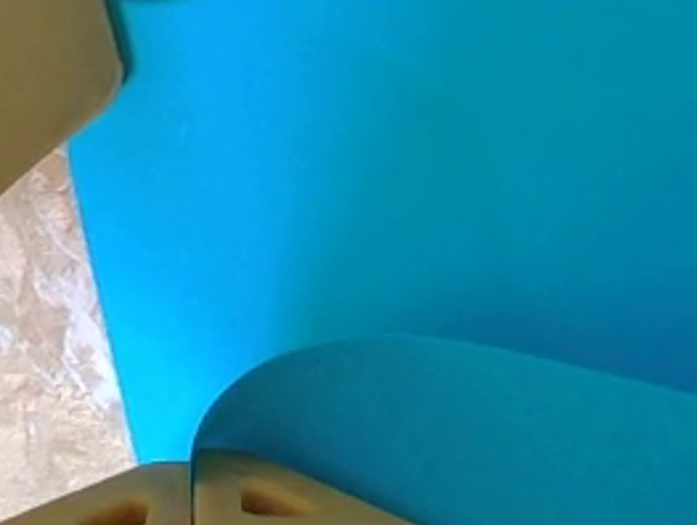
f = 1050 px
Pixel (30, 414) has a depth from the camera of 136 mm.
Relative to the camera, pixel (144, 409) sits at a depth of 118 mm.
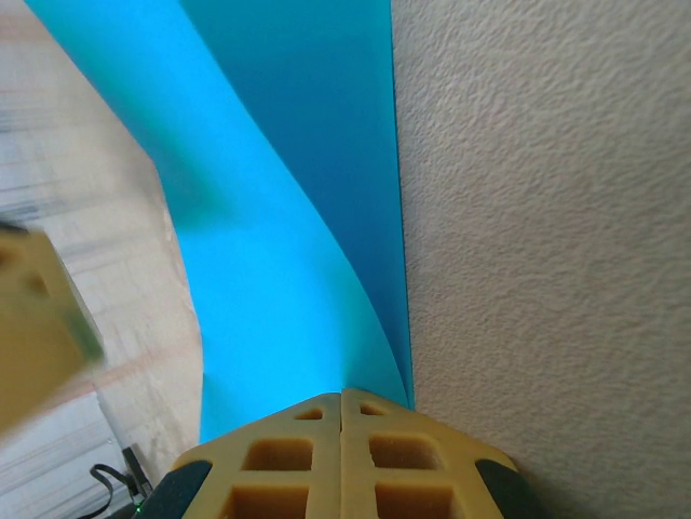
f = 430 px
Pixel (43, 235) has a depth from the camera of 106 mm.
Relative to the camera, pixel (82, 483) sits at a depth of 726 mm.
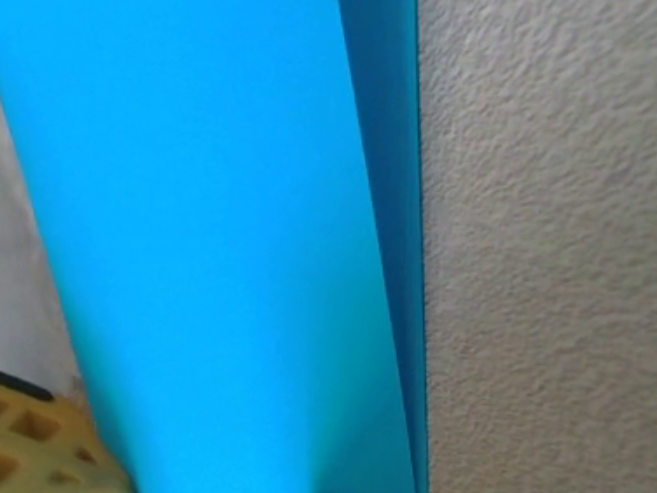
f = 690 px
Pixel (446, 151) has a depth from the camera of 62 mm.
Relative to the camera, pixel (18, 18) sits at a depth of 120 mm.
